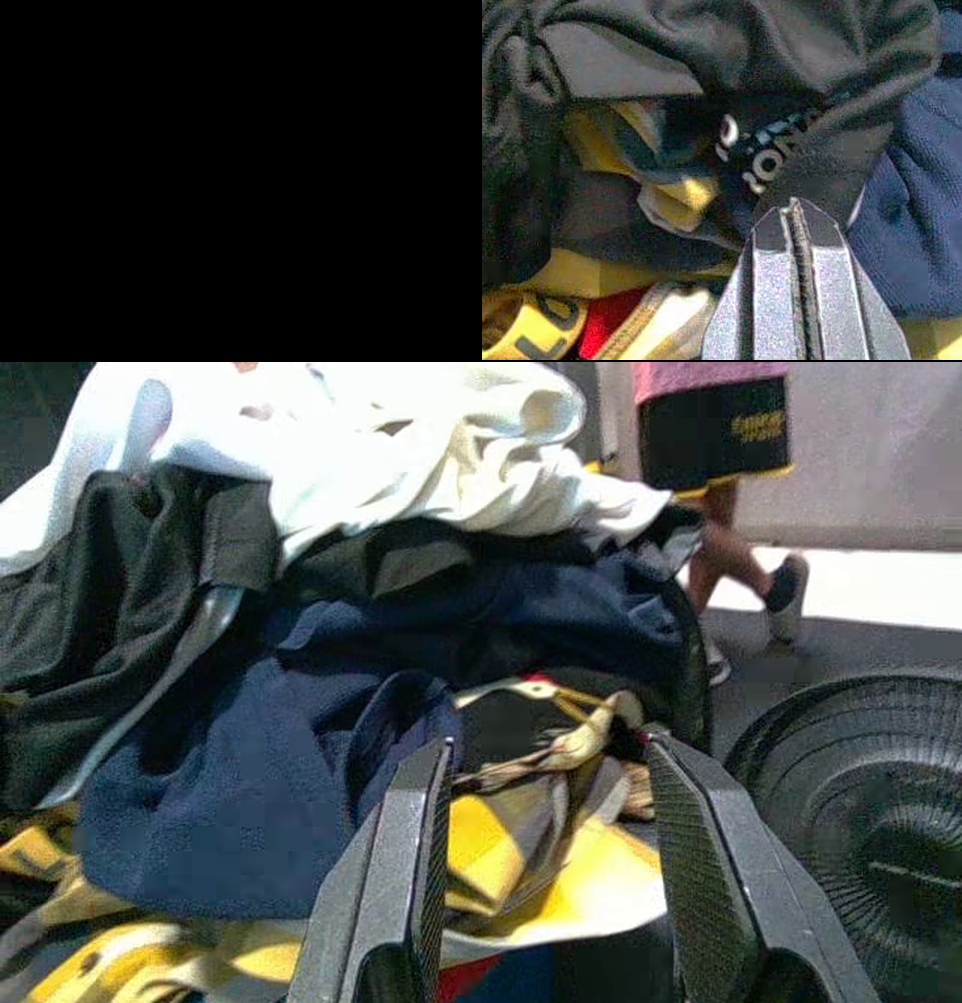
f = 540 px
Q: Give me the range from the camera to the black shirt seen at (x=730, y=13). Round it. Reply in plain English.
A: About 16cm from the camera.
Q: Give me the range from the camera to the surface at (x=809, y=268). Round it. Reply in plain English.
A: About 8cm from the camera.
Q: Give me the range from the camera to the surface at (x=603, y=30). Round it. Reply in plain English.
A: About 17cm from the camera.
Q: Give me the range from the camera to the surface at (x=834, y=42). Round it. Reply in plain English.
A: About 15cm from the camera.
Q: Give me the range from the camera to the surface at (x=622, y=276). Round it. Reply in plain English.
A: About 23cm from the camera.
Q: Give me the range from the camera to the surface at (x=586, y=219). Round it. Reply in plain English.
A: About 22cm from the camera.
